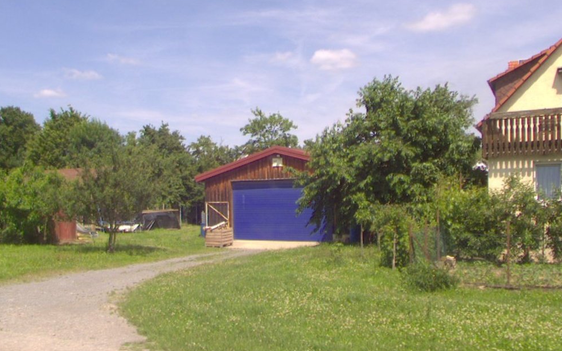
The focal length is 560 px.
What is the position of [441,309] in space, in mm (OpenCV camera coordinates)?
(2661, 2165, 9599)

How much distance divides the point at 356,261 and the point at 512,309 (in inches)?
260

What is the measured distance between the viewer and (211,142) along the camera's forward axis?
216ft

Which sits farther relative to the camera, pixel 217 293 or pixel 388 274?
pixel 388 274

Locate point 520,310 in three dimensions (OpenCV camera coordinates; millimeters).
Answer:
(3838, 2117, 9346)

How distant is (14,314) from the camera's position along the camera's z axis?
9.73m

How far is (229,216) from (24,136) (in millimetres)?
38429

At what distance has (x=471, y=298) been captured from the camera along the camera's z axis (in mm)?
10919

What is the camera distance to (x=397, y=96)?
79.5 feet

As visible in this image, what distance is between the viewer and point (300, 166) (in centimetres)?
2991

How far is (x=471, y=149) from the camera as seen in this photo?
22095 mm

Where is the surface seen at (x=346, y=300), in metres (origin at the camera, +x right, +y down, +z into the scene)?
(1.15, 2.16, 10.08)

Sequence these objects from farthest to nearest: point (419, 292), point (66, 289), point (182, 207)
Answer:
point (182, 207) > point (66, 289) > point (419, 292)

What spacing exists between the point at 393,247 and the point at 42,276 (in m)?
9.93

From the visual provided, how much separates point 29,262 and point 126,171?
20.0 ft

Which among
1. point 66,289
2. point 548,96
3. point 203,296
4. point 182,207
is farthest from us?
point 182,207

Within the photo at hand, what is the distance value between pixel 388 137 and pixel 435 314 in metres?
14.4

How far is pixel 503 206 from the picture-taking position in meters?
17.1

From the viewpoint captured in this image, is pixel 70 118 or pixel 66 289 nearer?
pixel 66 289

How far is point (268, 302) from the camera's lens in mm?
9949

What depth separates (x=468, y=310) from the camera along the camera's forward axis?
30.6 feet

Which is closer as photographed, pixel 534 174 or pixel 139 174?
pixel 534 174

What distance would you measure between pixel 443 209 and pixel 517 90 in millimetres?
6505
